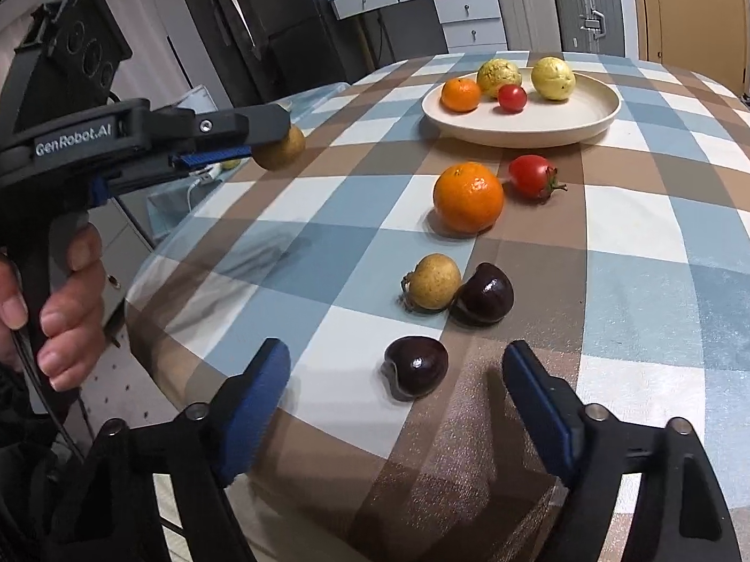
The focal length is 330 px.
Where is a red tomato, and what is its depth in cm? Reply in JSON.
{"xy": [532, 172], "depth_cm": 18.6}
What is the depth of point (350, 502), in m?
0.104
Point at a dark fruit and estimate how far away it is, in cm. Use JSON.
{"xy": [416, 360], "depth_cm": 12.2}
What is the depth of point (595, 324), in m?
0.130
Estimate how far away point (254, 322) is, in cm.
19.0
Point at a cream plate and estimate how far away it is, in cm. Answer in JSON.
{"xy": [544, 119], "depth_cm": 27.1}
